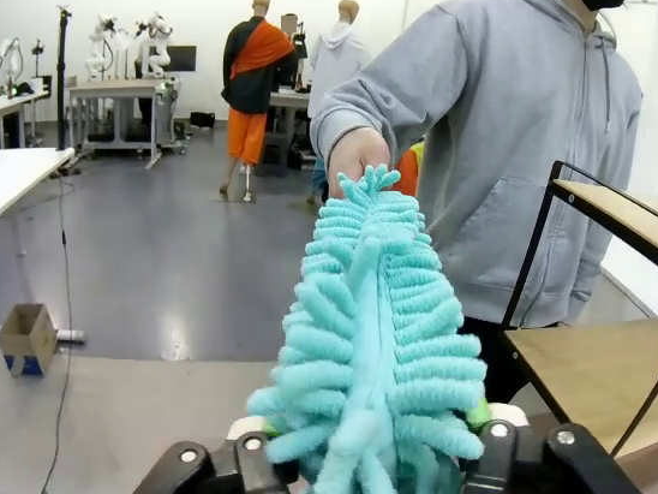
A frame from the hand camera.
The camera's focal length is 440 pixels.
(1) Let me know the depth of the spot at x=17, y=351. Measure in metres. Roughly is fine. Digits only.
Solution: 1.4
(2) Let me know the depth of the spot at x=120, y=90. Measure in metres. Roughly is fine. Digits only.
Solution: 3.8
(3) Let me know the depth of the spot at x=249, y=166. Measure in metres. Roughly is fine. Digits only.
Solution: 3.6
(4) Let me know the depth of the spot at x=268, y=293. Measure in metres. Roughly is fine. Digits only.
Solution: 2.4
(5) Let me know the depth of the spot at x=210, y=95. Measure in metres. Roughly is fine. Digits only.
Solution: 5.6
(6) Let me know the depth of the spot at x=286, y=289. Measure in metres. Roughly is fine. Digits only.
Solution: 2.4
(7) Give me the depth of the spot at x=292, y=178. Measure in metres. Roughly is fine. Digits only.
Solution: 4.2
